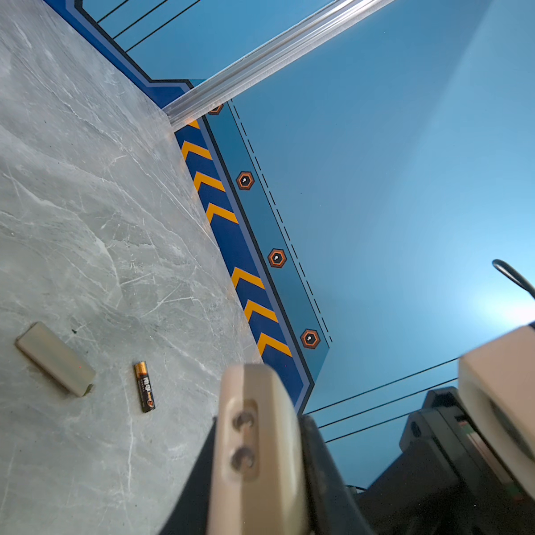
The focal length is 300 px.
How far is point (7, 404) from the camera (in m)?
0.180
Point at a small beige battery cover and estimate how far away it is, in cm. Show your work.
Location: (41, 344)
Opposite edges: (26, 331), (90, 386)
Apparent span = sqrt((90 - 26)^2 + (386 - 331)^2) = 84 px
True span: about 5.8 cm
Depth = focal length * true span / apparent span = 300 * 5.8 / 84 = 20.7 cm
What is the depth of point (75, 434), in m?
0.212
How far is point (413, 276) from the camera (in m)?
0.671
